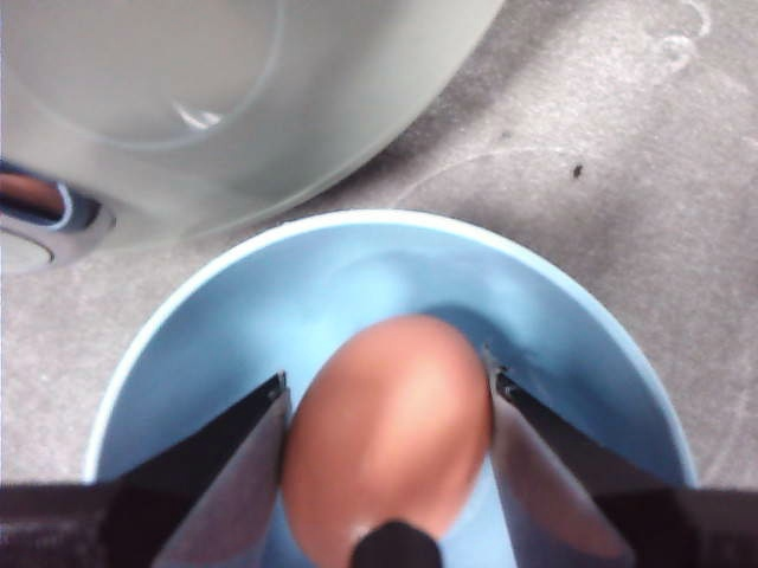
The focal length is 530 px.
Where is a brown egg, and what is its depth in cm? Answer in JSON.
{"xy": [387, 443], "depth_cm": 10.3}
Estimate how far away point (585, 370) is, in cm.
12.0
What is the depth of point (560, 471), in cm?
8.9
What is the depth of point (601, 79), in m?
0.165
